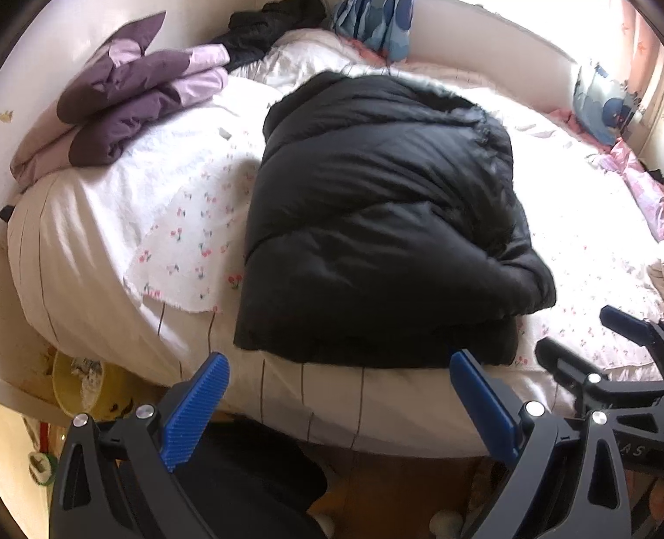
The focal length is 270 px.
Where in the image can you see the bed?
(98, 231)

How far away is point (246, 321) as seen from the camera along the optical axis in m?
0.16

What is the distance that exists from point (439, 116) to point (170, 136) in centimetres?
33.1

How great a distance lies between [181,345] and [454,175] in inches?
10.37

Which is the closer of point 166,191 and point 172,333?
point 172,333

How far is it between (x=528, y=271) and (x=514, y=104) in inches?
41.30

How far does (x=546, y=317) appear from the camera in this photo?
0.24 m

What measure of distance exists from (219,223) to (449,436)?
13.21 inches

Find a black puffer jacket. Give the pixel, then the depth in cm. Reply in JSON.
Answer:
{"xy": [381, 223], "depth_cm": 14.7}

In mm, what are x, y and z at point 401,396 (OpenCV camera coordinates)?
(60, 109, 207)

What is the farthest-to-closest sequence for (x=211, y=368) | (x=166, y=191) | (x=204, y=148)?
1. (x=204, y=148)
2. (x=166, y=191)
3. (x=211, y=368)

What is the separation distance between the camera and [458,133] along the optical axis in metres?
0.19

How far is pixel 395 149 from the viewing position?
16.6 cm

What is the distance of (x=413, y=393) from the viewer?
8.13 inches

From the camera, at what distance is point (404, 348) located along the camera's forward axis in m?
0.18

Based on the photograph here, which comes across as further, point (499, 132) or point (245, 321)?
point (499, 132)

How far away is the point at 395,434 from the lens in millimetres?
220

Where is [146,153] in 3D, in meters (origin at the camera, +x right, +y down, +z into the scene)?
(-0.233, -0.148, 0.254)

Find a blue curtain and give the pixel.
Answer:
(373, 19)

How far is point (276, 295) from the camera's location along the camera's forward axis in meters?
0.15
